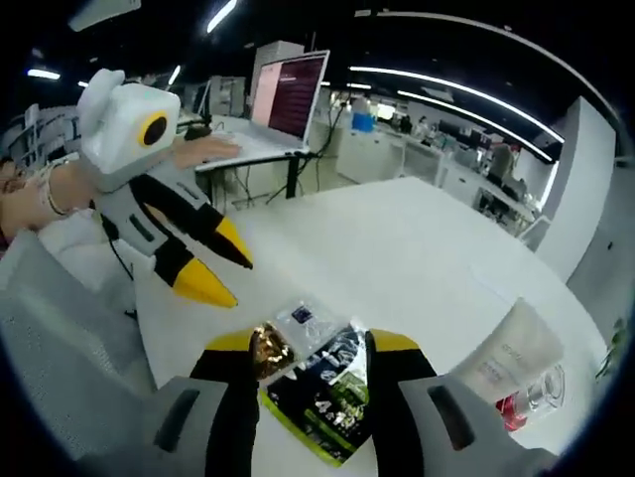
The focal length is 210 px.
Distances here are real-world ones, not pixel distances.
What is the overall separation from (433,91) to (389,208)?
17.564ft

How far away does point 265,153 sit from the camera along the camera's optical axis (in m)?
0.410

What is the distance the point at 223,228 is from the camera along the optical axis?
0.560ft

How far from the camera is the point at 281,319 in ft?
0.835

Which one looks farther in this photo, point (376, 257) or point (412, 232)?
point (412, 232)

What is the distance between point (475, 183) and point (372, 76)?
168.89 inches

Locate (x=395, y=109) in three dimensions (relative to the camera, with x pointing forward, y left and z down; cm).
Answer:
(428.3, -205.1, -328.3)

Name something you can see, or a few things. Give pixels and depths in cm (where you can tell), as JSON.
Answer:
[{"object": "gold sachet", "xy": [267, 350], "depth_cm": 21.6}, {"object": "lit monitor", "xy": [298, 93], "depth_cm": 41.7}, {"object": "green-black sachet", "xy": [323, 393], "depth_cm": 18.0}, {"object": "clear jar", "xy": [531, 397]}, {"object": "tube", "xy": [511, 358]}]

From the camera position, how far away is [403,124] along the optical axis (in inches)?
170.84

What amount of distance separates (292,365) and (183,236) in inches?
12.18

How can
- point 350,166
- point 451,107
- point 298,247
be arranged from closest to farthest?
point 298,247 < point 350,166 < point 451,107

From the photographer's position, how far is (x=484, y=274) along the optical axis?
1.281 ft

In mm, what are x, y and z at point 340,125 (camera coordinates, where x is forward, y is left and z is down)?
(2794, -400, -1705)

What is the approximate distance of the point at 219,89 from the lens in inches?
152.18

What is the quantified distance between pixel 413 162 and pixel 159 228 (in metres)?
2.044

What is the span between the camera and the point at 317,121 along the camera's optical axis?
10.207 ft

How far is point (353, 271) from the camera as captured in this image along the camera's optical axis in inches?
13.72

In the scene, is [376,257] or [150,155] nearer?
[150,155]
